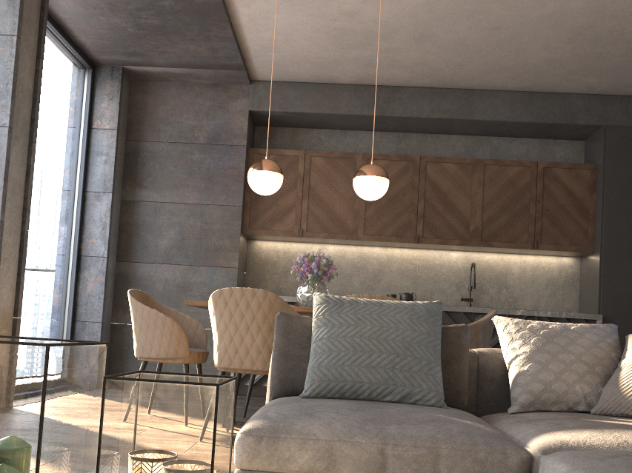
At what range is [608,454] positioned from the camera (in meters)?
1.60

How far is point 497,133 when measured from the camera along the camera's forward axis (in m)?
6.78

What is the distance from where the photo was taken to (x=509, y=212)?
641cm

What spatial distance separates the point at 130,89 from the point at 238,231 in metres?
1.79

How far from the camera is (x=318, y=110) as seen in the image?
6477mm

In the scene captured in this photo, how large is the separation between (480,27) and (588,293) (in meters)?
2.80

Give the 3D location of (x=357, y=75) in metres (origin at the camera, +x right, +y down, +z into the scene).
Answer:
(0.39, -1.50, 6.30)

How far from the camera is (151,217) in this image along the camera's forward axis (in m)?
6.37

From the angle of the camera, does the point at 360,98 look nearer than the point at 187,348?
No

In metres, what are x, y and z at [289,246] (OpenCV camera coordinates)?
(-0.28, 0.11, 6.77)

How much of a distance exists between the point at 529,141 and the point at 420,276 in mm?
1784

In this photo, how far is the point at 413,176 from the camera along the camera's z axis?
6492 mm

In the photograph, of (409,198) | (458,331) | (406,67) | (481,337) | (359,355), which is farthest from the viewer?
(409,198)

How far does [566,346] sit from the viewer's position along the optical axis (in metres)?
2.51

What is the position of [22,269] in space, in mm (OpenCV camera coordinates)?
(-1987, 226, 4395)

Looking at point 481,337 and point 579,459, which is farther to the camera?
point 481,337

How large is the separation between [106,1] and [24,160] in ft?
4.71

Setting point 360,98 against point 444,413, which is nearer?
point 444,413

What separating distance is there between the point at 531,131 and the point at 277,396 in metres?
4.98

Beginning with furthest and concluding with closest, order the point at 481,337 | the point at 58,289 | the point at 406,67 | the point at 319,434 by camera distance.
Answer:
the point at 406,67
the point at 58,289
the point at 481,337
the point at 319,434

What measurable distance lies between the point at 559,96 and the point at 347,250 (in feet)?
8.21

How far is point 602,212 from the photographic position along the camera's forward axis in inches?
246

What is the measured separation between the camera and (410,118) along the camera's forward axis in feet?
21.2
